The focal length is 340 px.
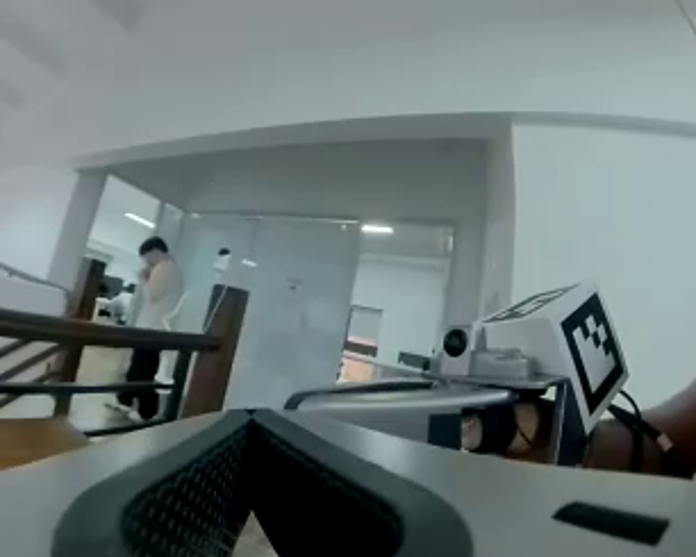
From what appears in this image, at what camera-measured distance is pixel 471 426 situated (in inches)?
6.64

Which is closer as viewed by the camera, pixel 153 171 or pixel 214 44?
pixel 214 44

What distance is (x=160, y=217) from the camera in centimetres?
412.0

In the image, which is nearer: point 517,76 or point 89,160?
point 517,76

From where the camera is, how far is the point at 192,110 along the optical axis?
1906 millimetres

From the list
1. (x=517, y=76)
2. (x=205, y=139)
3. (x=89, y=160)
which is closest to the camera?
(x=517, y=76)

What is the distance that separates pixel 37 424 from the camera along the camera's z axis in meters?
0.693

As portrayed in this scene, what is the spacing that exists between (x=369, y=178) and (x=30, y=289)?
3341mm

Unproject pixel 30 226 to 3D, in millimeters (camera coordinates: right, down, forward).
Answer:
(-3592, -531, 2822)

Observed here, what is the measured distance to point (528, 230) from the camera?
4.365 ft

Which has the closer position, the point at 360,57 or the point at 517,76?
the point at 517,76

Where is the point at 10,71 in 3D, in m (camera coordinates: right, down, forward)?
(-4.349, -2.772, 2.613)

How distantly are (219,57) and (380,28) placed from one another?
1.124 meters

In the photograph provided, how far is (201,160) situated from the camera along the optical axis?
4.115 metres

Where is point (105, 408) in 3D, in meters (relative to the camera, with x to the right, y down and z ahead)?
(-2.134, 1.285, 2.579)

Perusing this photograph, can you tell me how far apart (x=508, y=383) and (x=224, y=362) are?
1.711m

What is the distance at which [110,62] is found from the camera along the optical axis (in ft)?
8.069

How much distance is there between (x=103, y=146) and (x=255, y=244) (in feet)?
6.978

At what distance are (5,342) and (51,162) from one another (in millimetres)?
2091

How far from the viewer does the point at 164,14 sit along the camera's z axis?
2.310 meters

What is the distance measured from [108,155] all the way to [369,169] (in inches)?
103.59

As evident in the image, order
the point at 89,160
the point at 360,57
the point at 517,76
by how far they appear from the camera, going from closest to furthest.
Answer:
the point at 517,76 → the point at 360,57 → the point at 89,160

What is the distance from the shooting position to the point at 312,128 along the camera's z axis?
5.459 ft
